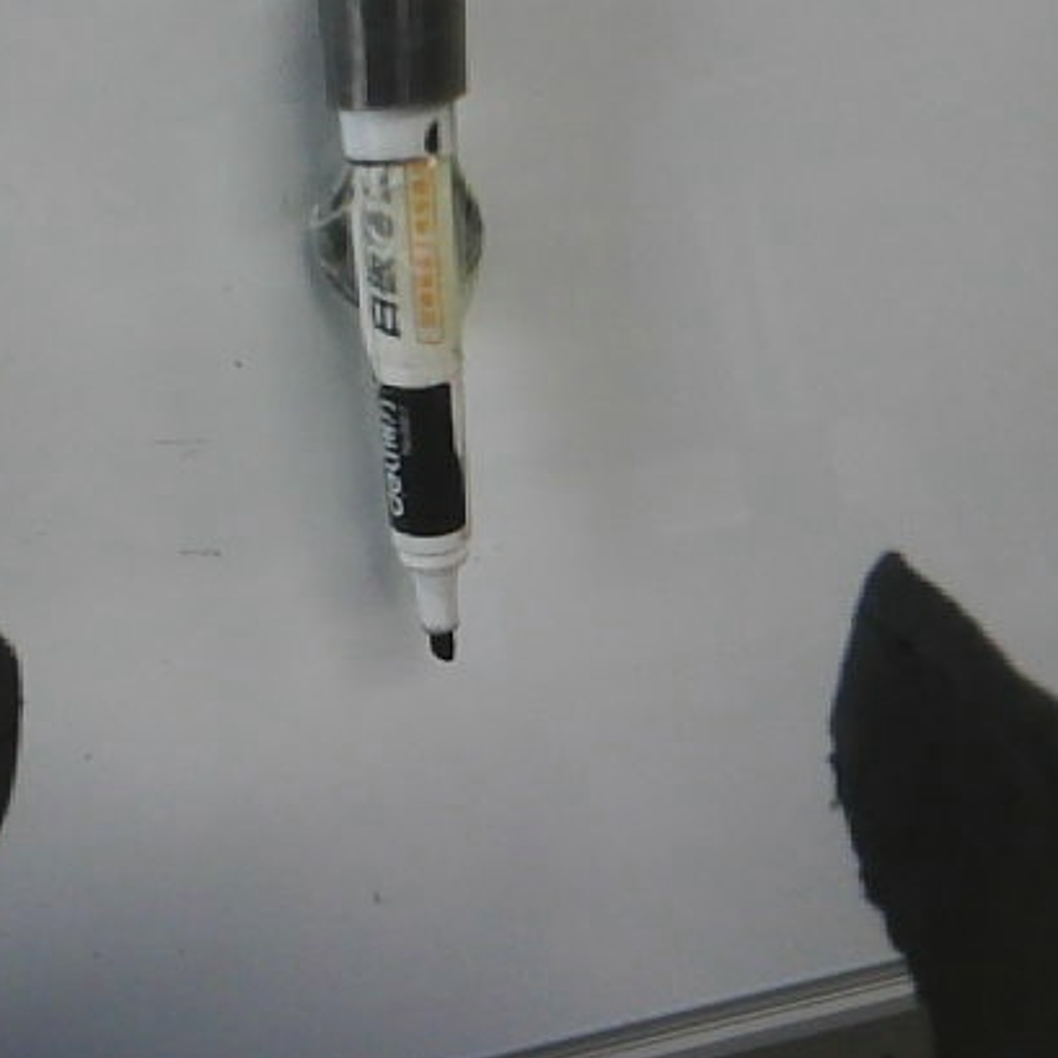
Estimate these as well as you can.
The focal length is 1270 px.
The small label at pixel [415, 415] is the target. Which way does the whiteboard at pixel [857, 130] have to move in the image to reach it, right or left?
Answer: left
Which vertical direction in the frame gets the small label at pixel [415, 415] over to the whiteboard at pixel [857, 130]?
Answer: up
